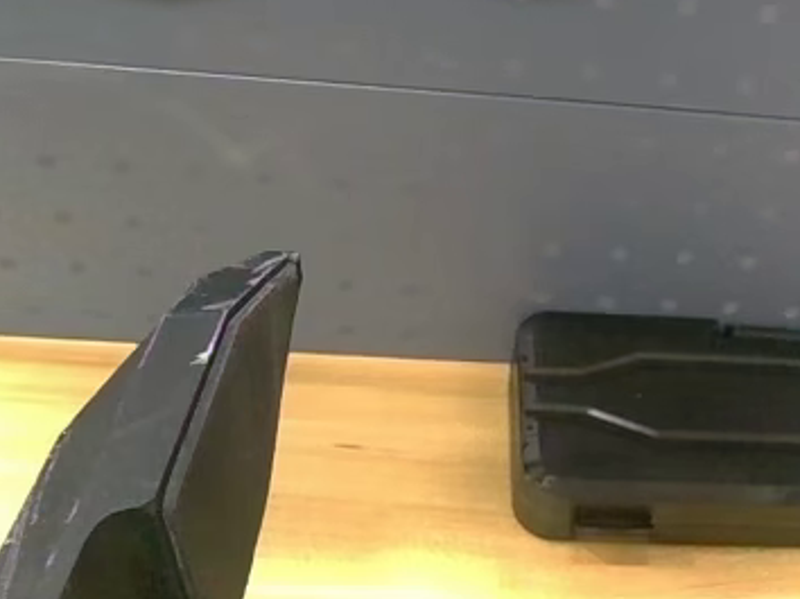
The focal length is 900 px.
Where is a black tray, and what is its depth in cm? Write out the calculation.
Position in the image: (679, 423)
Endpoints: (679, 540), (685, 316)
Apparent size = sqrt((685 - 679)^2 + (540 - 316)^2) = 224 px
Real size ≈ 8.5 cm
Distance = focal length * real size / apparent size = 900 * 8.5 / 224 = 34.2 cm
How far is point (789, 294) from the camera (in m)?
0.340
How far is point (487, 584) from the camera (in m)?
0.290
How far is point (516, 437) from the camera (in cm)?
31.4
